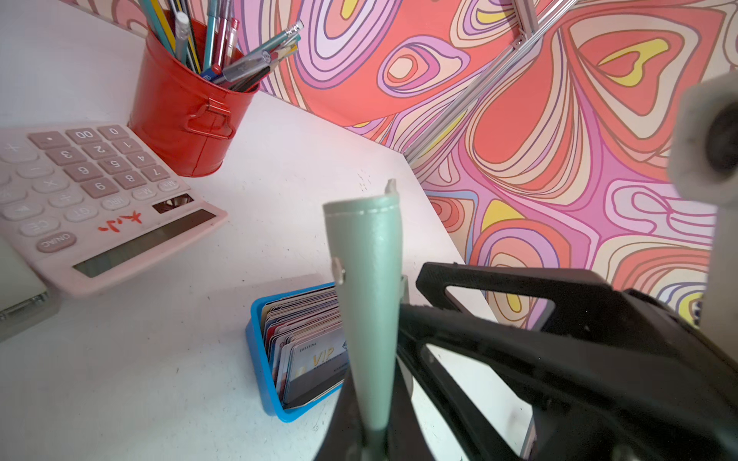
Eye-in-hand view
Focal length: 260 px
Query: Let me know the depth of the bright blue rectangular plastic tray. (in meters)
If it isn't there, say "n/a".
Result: 0.216 metres
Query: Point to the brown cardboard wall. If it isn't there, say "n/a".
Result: n/a
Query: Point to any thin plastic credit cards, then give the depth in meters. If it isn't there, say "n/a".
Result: (308, 339), 0.236 metres
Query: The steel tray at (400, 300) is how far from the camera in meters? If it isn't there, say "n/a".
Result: n/a
